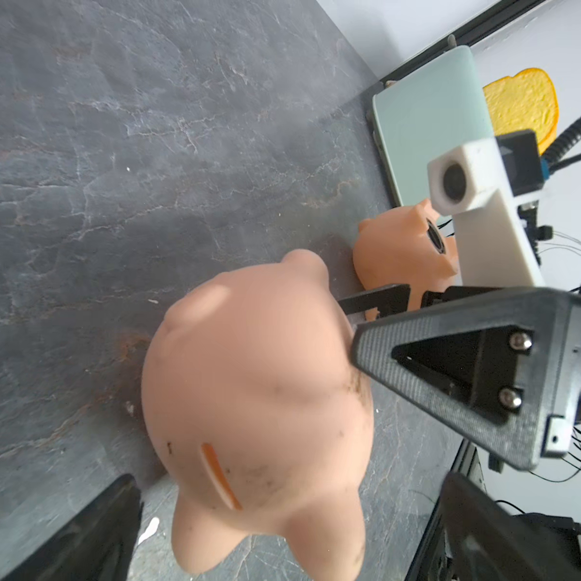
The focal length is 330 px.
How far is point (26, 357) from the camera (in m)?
0.131
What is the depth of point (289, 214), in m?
0.308
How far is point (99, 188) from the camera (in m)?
0.169
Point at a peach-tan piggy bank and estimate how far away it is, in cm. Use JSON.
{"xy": [255, 394], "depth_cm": 11.2}
